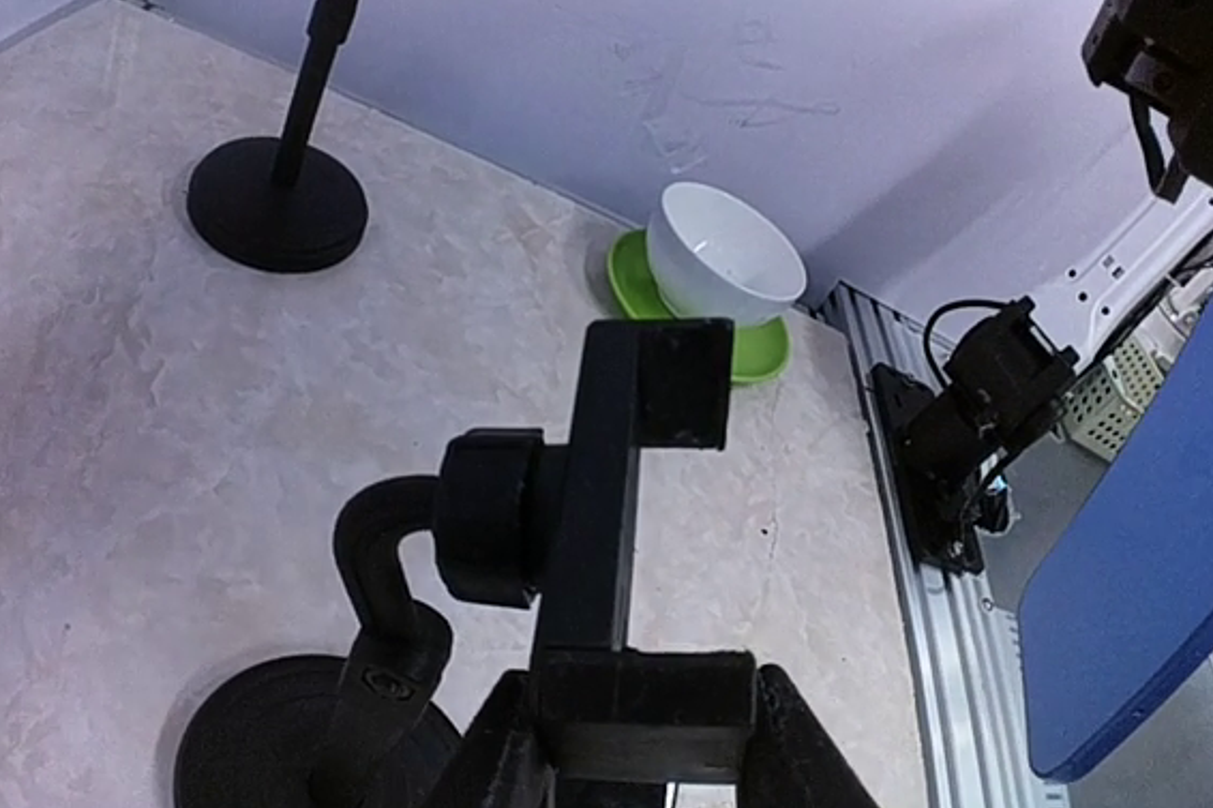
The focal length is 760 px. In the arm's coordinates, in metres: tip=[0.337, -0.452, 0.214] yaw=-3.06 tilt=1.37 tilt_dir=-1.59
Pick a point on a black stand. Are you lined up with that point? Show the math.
Black stand: pixel (556, 545)
Going straight down, the gripper lands: below the image
Gap right in the image ≈ -0.017 m
Gap up in the image ≈ 0.013 m
Image right, in the arm's axes = (cos(yaw), sin(yaw)) = (cos(-3.06), sin(-3.06)) = (-0.997, -0.082)
Image up, in the arm's axes = (-sin(yaw), cos(yaw)) = (0.082, -0.997)
Move = gap right × image right + gap up × image up = -0.017 × (-0.997, -0.082) + 0.013 × (0.082, -0.997) = (0.018, -0.012) m
Goal = tip + move = (0.337, -0.452) + (0.018, -0.012) = (0.355, -0.464) m
Distance to move = √(0.018² + (-0.012)²) = 0.022 m
Lined up (within 0.02 m)? 0.022 ≥ 0.02, so no
